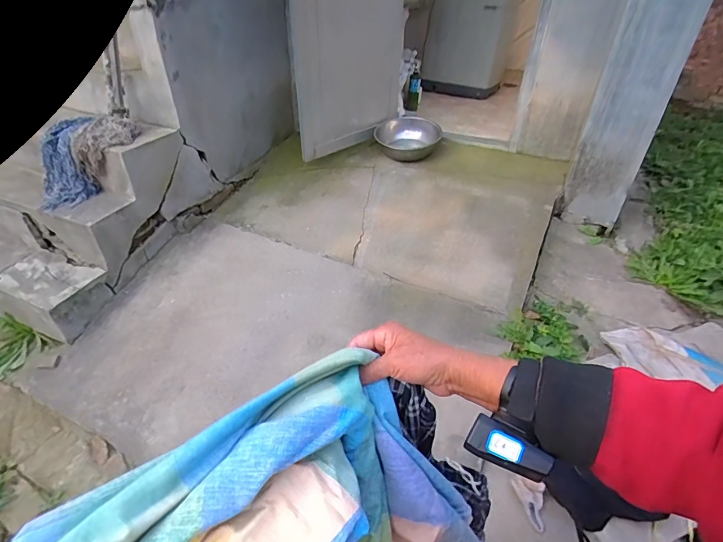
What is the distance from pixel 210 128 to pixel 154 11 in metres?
0.424

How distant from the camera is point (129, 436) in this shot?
3.904 ft

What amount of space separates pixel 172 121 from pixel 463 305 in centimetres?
122.9

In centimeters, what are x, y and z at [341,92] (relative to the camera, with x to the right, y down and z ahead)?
(-8.4, -74.6, 172.4)

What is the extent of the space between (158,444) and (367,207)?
112.4 centimetres

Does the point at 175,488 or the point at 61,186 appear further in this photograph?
the point at 61,186

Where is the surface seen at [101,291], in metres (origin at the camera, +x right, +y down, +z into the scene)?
(-0.898, 0.069, 1.427)

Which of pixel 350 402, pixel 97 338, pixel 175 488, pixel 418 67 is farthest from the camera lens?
pixel 418 67

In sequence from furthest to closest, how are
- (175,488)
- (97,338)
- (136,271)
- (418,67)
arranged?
(418,67), (136,271), (97,338), (175,488)

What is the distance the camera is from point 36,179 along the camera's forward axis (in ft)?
5.087

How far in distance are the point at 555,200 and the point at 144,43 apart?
168.9cm

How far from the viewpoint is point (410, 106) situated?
2.093 m

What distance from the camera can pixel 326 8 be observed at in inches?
56.96

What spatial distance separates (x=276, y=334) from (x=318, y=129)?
34.95 inches

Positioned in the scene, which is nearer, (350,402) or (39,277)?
(350,402)

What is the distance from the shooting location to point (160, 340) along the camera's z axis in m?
1.365

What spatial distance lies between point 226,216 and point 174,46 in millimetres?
620

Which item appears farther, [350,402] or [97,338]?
[97,338]

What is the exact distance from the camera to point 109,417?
1224 millimetres

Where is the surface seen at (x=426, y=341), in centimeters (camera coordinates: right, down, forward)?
(6.1, 6.7, 39.2)

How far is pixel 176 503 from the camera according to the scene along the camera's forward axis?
281mm

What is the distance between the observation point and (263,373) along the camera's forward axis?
1.308 meters

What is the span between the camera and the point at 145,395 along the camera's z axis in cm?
125.0
